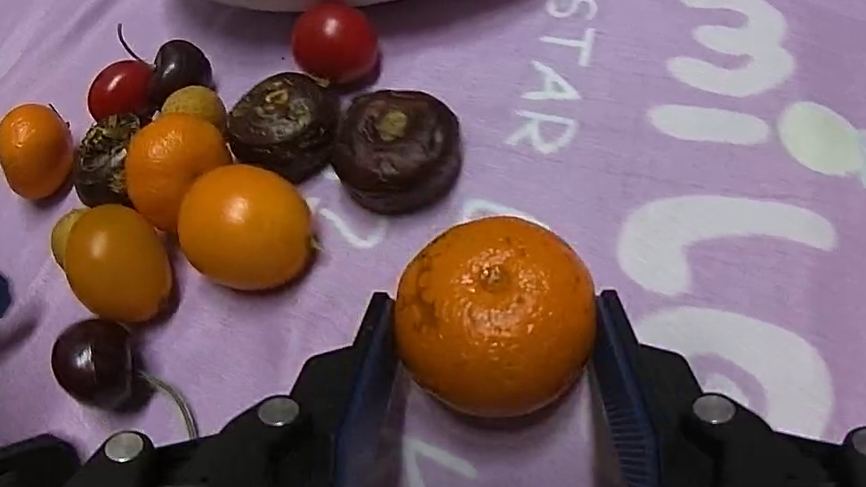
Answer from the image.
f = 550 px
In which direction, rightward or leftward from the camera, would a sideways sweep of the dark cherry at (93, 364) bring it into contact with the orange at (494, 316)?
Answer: Rightward
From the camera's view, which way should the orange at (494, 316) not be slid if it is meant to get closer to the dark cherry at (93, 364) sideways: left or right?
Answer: Right
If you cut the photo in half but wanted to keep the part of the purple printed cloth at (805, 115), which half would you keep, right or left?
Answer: Right
